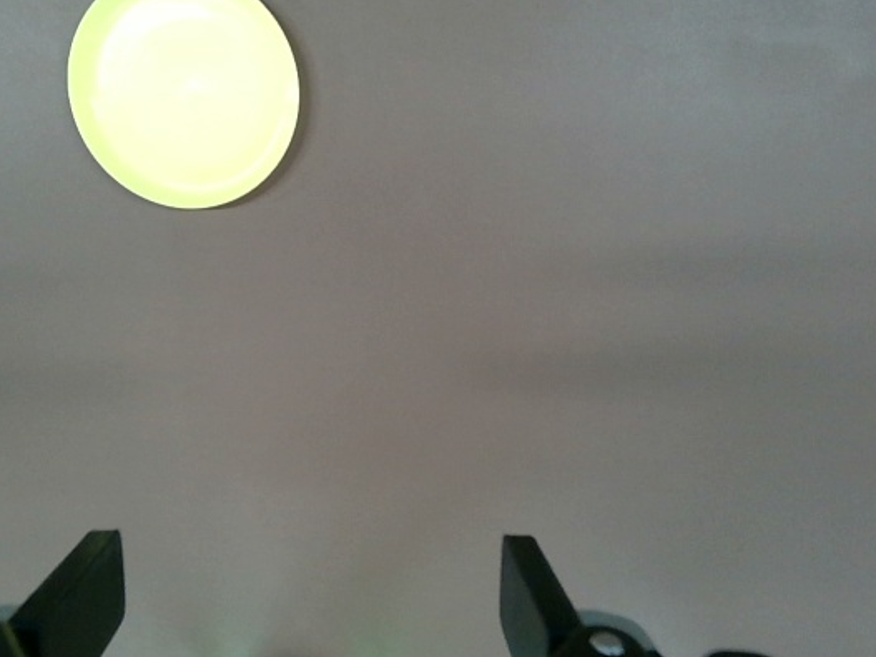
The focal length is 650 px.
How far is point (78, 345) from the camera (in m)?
0.595
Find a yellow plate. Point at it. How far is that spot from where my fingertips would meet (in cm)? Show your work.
Where the fingertips would meet: at (319, 551), depth ~ 16.4 cm
Yellow plate: at (182, 60), depth ~ 51.8 cm
Ahead = object depth - fingertip depth = 51.8 - 16.4 = 35.4 cm
Right of the fingertips ~ -13.4 cm
Down from the fingertips ~ -26.7 cm
Straight-line distance = sqrt(ahead**2 + right**2 + down**2) = sqrt(35.4**2 + (-13.4)**2 + (-26.7)**2) = 46.3 cm
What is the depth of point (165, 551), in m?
0.661
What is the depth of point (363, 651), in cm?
69.8
